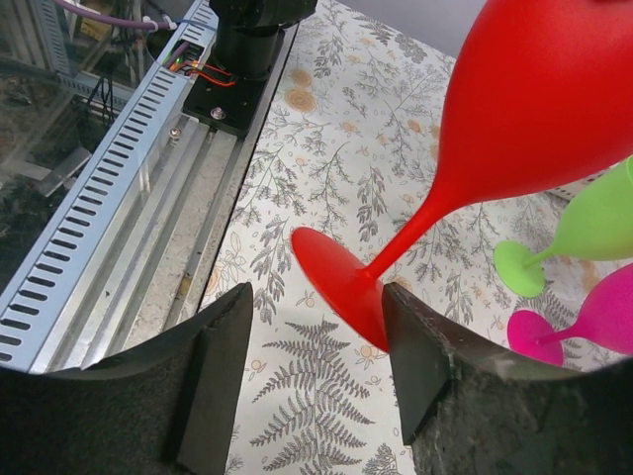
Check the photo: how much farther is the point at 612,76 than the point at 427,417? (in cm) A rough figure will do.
2 cm.
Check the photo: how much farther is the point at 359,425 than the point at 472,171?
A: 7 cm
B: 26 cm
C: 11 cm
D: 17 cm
D
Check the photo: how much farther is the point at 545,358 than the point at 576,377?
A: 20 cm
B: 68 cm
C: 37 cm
C
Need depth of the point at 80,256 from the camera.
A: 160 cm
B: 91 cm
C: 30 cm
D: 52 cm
C
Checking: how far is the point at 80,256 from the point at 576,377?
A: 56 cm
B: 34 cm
B
